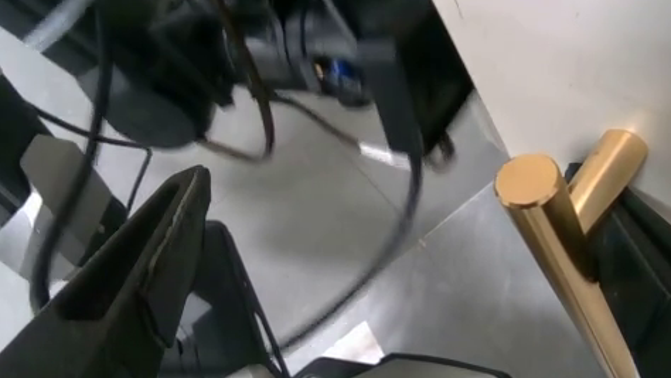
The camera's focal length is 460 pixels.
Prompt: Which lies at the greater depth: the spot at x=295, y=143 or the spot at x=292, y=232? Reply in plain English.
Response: I'd go with the spot at x=292, y=232.

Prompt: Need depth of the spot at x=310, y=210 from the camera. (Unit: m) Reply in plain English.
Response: Around 0.786m.

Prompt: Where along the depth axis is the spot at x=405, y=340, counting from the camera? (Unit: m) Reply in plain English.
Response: Its depth is about 0.817m.

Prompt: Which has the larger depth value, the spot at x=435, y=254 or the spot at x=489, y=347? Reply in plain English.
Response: Looks like the spot at x=435, y=254.

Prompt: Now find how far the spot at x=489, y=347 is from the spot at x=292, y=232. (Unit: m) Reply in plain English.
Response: Straight line: 0.371m.

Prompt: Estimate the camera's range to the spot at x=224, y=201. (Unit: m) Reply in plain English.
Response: Depth: 0.733m.

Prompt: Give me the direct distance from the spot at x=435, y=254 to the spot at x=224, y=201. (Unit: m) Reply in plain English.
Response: That's roughly 0.395m.

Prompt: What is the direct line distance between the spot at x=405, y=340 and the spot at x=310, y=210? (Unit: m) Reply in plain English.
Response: approx 0.288m

